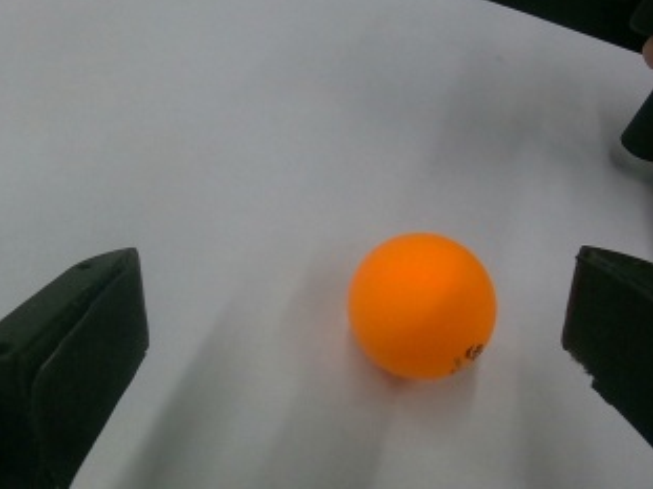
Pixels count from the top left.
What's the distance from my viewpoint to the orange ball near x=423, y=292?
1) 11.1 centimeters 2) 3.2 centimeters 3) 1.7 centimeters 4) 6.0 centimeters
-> 1) 11.1 centimeters
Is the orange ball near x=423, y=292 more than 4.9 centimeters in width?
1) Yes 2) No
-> 2) No
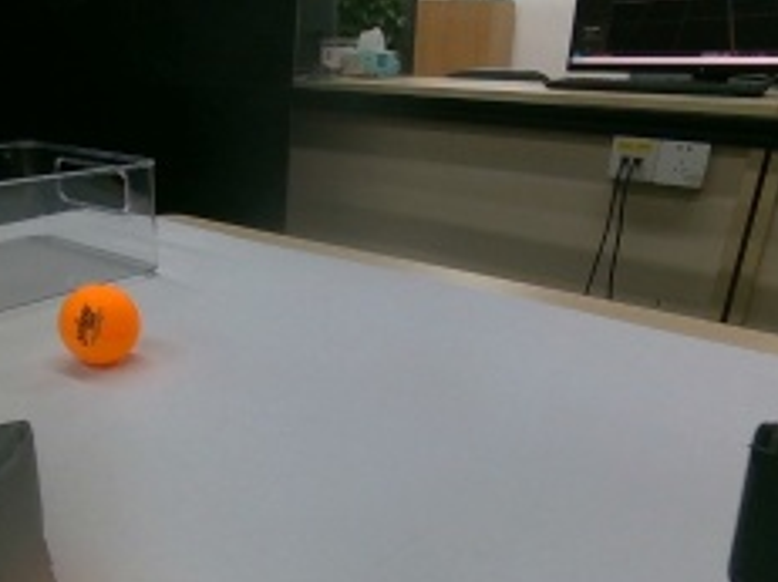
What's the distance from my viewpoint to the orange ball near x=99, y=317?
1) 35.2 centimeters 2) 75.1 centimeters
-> 1) 35.2 centimeters
